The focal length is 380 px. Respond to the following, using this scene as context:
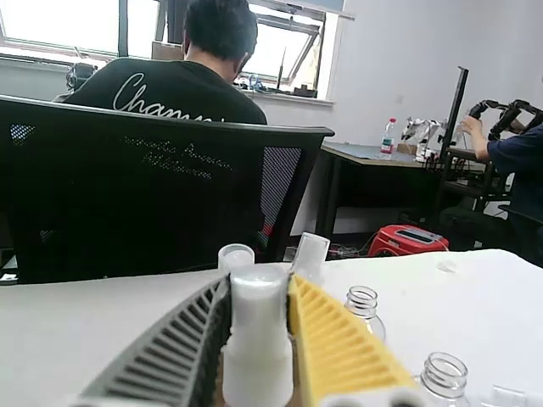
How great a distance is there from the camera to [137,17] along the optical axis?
6.332 ft

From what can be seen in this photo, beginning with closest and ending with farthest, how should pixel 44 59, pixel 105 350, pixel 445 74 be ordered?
pixel 105 350
pixel 44 59
pixel 445 74

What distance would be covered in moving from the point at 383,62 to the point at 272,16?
73.8 centimetres

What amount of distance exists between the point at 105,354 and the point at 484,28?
297.8cm

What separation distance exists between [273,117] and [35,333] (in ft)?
6.595

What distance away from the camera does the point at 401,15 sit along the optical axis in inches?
91.48

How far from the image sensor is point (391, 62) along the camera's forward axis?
7.837 ft

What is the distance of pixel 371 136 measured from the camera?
97.86 inches

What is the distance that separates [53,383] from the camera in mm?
278

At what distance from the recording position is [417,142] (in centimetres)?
219.6

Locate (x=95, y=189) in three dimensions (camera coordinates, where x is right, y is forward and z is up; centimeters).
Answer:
(-22.8, 51.3, 1.5)

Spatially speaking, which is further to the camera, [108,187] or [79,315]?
[108,187]

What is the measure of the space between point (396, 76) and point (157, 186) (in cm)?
226.4

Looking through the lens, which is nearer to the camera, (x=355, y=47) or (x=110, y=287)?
(x=110, y=287)

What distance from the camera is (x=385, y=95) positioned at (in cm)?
243.9

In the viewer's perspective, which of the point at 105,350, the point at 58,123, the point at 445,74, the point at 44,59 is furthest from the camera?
the point at 445,74

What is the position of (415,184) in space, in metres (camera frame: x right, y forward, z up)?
(0.896, 2.310, 0.097)

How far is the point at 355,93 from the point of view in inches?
93.17

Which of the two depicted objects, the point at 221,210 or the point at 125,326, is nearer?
the point at 125,326

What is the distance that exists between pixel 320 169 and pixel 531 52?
166.5cm

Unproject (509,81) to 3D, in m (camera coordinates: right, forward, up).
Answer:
(1.669, 2.634, 0.816)

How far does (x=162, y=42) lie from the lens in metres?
1.966

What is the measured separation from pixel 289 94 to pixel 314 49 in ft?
1.024
